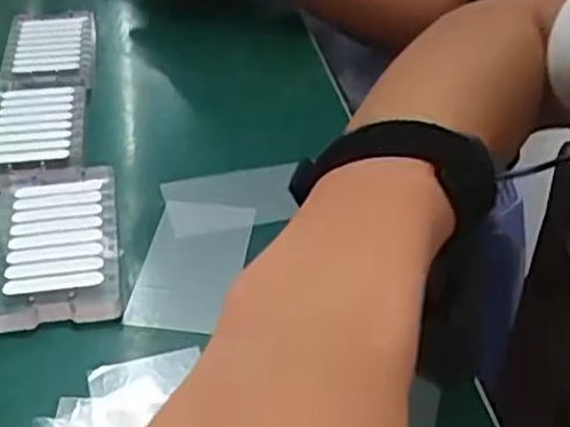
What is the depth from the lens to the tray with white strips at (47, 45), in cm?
62.9
